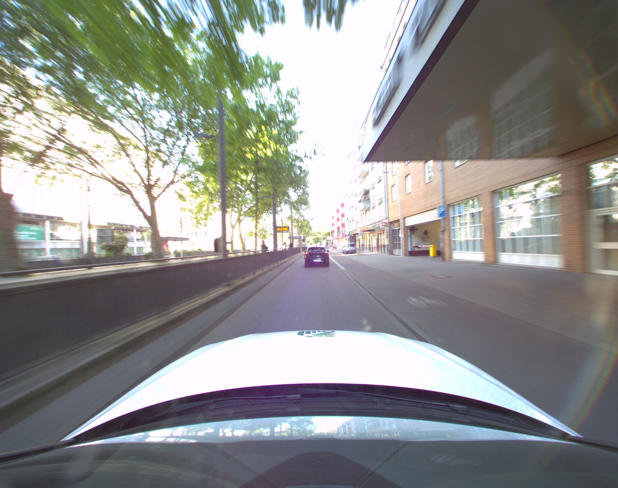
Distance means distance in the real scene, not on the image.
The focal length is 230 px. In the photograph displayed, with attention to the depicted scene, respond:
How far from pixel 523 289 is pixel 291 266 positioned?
42.6ft

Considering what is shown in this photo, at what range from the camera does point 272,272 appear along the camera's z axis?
12.1m

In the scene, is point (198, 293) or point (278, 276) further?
point (278, 276)

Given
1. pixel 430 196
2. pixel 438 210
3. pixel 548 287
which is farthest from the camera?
pixel 430 196

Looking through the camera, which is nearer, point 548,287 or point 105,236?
point 548,287

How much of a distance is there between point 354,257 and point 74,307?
25.5m

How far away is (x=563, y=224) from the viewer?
28.3ft

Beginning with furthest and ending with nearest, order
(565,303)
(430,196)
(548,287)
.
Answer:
(430,196) → (548,287) → (565,303)

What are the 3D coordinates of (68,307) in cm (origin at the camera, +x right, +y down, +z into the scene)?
(-253, 66, 238)

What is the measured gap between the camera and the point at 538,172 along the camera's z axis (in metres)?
9.47

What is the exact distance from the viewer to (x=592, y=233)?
797cm

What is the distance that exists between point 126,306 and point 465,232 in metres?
16.7

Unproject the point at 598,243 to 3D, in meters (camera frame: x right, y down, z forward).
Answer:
(9.98, 0.02, 8.11)

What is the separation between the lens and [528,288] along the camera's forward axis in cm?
650

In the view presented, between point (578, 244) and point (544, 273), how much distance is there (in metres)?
1.37

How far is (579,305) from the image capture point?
4789 millimetres

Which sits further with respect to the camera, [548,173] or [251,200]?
[251,200]

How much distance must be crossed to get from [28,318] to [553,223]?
576 inches

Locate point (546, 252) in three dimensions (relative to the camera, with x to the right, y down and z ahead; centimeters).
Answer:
(962, 41, 956)

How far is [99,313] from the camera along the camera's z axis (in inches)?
107

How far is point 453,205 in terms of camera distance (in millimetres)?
15818

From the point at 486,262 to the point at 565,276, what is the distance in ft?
15.2

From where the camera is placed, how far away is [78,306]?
2474mm
